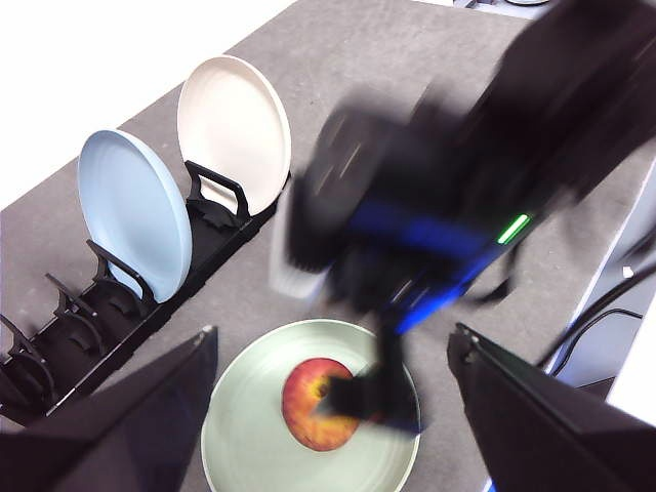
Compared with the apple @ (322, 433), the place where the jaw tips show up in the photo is higher.
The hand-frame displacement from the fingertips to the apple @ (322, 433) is 1.2 cm left, 22.8 cm down and 21.5 cm forward.
